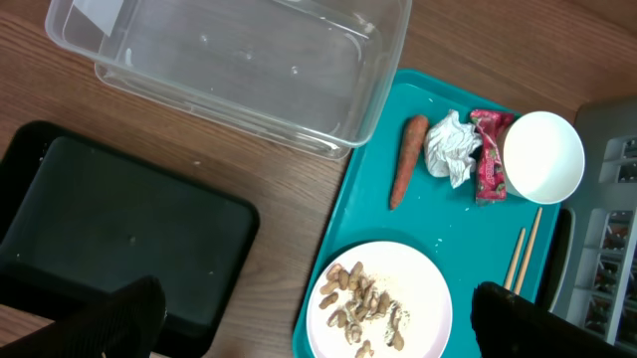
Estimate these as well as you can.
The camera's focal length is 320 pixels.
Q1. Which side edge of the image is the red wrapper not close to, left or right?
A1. Left

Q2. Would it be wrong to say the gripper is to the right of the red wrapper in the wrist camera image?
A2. Yes

